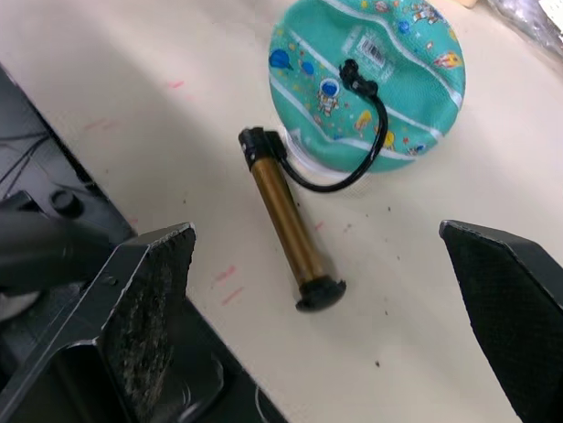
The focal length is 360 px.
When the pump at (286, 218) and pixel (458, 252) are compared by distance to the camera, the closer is pixel (458, 252).
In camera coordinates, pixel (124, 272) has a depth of 3 inches.
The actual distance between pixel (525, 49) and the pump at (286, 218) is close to 18 inches.
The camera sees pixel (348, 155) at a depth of 11 inches.
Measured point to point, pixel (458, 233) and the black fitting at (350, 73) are 10 inches apart.
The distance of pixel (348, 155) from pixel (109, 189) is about 9 inches.
